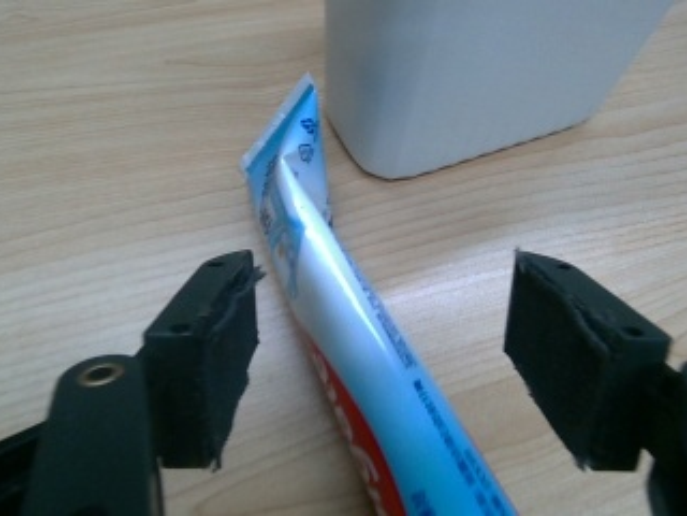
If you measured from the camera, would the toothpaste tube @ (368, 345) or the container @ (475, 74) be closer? the toothpaste tube
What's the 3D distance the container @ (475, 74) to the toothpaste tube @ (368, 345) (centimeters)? 11.3 centimeters
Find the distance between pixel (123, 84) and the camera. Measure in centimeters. 24.6 centimeters
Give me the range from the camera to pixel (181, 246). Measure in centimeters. 19.8 centimeters
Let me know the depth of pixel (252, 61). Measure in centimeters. 26.3 centimeters
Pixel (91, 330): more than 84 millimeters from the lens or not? yes
